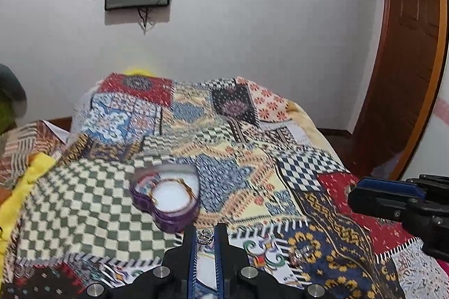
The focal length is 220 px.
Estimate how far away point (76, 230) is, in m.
0.230
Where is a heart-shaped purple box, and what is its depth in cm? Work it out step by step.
Pixel: (146, 179)
Edges: (132, 199), (199, 197)
Apparent size = sqrt((199 - 132)^2 + (199 - 197)^2) = 67 px
True size ≈ 9.1 cm
Distance = focal length * true size / apparent size = 220 * 9.1 / 67 = 29.9 cm
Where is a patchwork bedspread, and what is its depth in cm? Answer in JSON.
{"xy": [279, 191], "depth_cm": 29.9}
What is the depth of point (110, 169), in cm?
31.8
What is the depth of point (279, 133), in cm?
63.6
